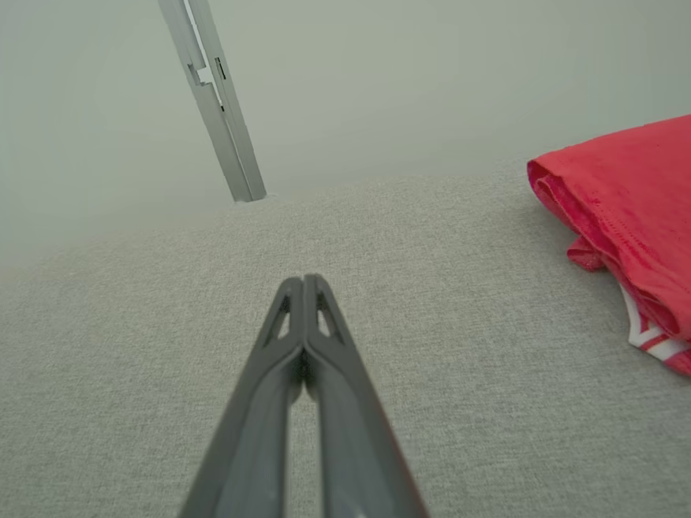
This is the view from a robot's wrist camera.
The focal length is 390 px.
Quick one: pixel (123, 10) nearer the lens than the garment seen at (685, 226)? No.
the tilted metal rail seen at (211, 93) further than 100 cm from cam No.
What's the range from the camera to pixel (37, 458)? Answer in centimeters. 20.4 cm.
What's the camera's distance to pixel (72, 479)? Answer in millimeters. 192 mm.
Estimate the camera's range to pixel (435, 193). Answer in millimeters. 377 mm.
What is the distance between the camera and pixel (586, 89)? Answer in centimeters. 68.5 cm.
